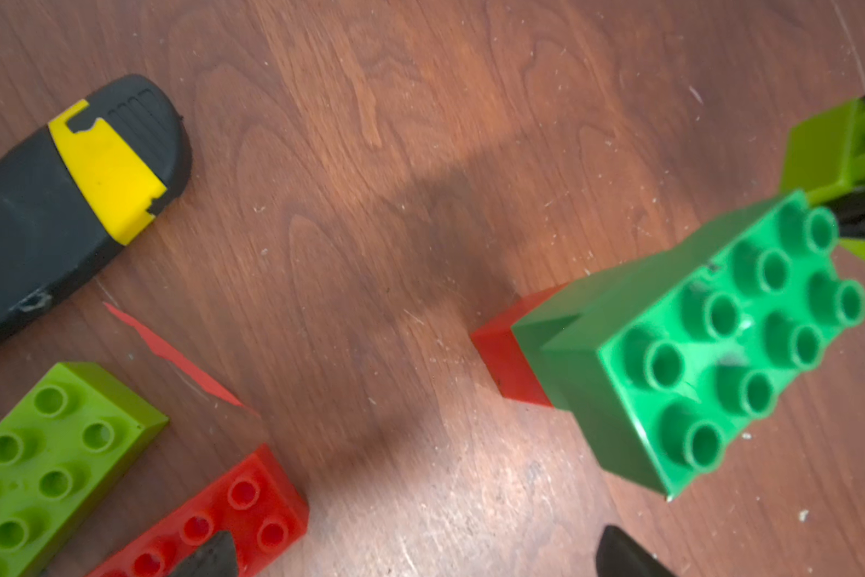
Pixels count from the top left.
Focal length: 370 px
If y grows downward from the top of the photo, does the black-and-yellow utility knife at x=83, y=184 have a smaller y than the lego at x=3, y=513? yes
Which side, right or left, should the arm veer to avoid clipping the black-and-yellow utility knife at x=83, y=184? right
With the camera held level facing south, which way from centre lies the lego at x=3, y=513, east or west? east
